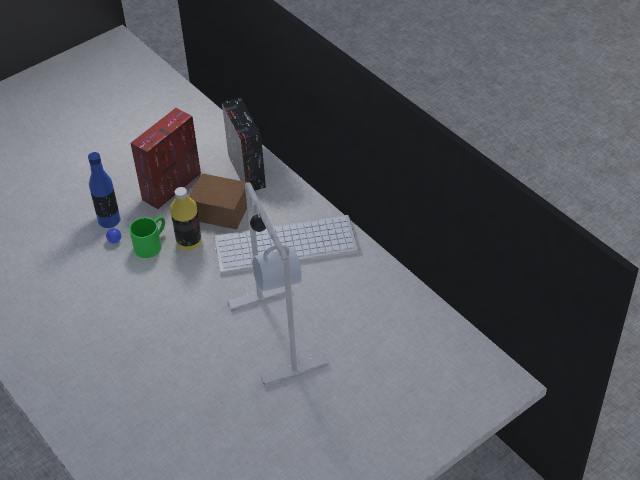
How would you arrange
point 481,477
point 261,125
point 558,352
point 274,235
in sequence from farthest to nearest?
point 261,125, point 481,477, point 558,352, point 274,235

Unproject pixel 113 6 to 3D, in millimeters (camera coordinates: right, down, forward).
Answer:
(-646, -731, 3519)

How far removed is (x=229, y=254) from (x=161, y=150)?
324 millimetres

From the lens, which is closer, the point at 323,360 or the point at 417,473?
the point at 417,473

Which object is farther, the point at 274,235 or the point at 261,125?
the point at 261,125

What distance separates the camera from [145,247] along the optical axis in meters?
2.87

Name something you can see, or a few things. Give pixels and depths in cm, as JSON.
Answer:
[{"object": "bottle", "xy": [185, 221], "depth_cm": 283.1}]

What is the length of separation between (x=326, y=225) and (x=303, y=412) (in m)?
0.57

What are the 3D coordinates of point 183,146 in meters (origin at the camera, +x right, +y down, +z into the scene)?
(-0.362, -0.248, 2.979)

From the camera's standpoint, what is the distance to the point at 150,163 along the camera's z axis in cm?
289.4

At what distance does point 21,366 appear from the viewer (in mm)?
2670

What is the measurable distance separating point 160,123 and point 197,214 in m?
0.27

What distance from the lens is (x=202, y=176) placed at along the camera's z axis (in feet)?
9.80

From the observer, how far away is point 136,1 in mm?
4974

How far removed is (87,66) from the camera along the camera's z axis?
11.295 ft

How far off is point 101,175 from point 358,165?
2.562 ft

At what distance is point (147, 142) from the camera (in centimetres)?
288.5

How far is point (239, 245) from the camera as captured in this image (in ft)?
9.49
